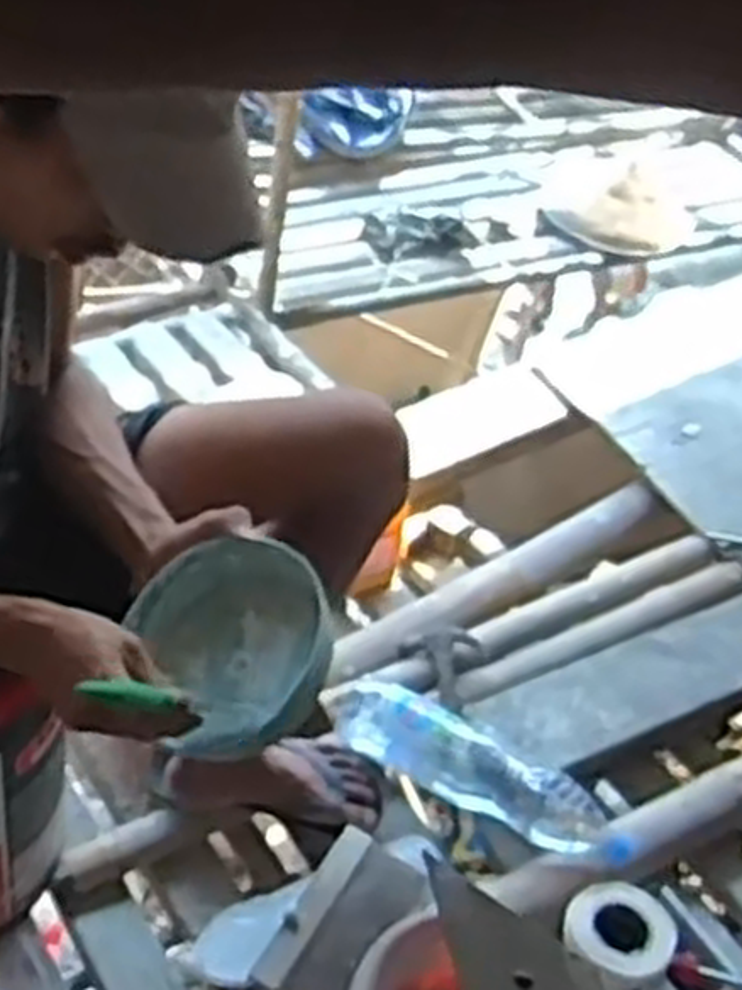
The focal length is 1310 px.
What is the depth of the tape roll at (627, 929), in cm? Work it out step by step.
Edge pixels: (562, 936), (679, 936)
True size ≈ 11.6 cm
Size in pixels = 679 − 562 = 117 px
Depth = focal length × true size ÷ size in pixels = 1310 × 11.6 ÷ 117 = 129.9 cm
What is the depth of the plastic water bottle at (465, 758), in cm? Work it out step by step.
Edge pixels: (342, 697), (624, 855)
True size ≈ 35.3 cm
Size in pixels = √((624 − 342)² + (855 − 697)²) = 323 px
Depth = focal length × true size ÷ size in pixels = 1310 × 35.3 ÷ 323 = 143.2 cm
